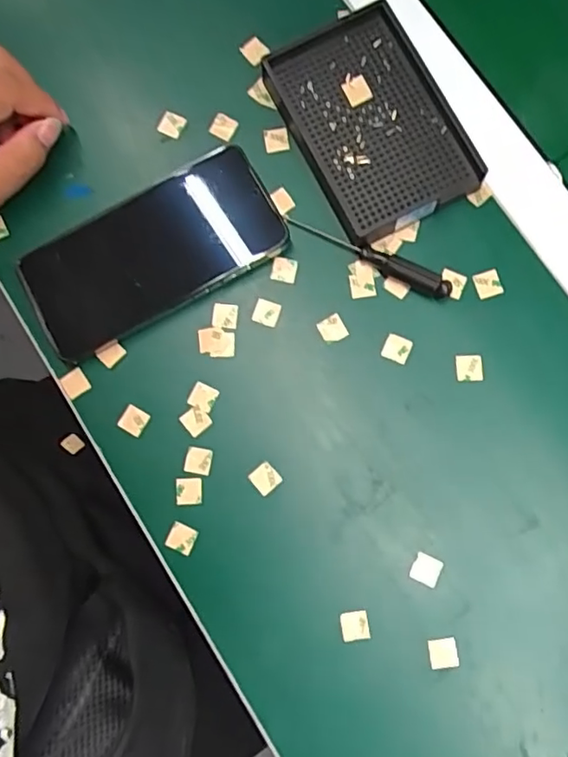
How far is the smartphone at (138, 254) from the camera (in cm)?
38.1
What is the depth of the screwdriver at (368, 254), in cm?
37.5
